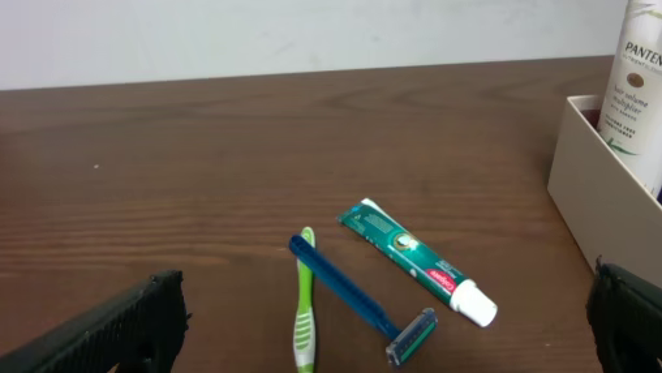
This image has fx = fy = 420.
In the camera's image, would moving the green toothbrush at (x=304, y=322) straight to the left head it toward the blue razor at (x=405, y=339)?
No

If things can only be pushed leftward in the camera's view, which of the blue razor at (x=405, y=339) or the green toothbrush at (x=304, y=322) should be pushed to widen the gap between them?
The green toothbrush

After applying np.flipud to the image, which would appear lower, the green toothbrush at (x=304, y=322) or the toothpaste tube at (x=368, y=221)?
The toothpaste tube

